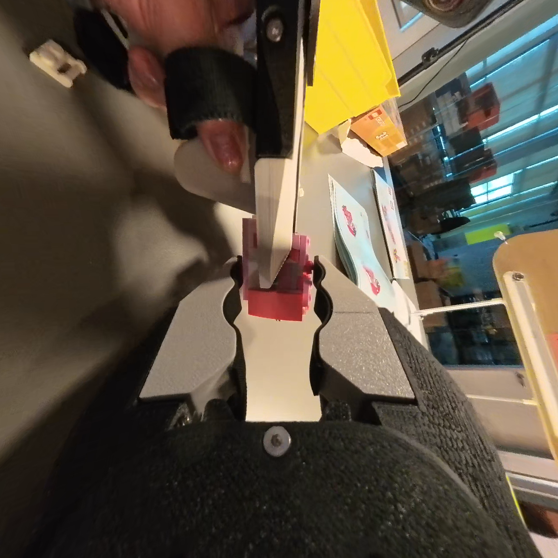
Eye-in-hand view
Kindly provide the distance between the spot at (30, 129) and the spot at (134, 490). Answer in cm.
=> roughly 14.0 cm
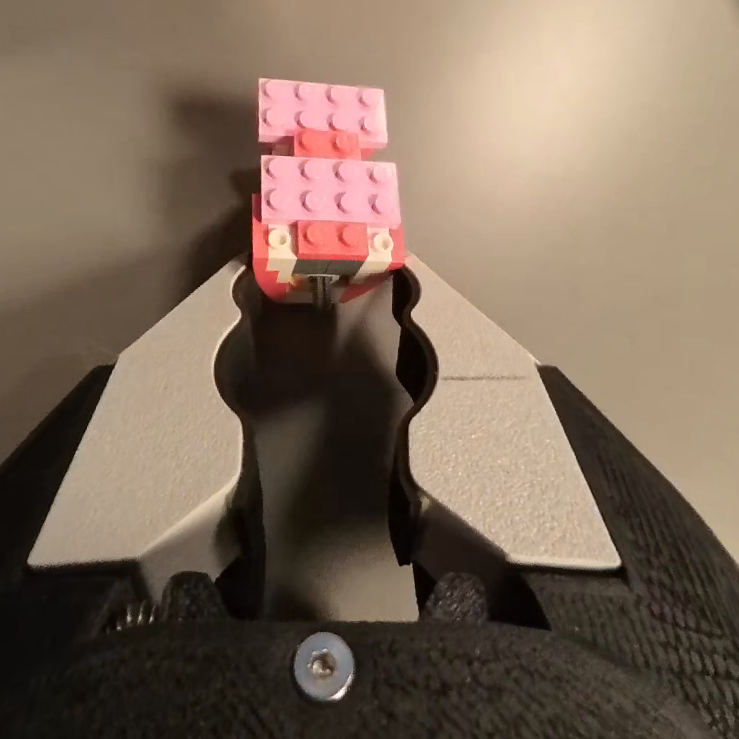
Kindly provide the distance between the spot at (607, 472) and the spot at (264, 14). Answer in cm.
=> roughly 17.9 cm
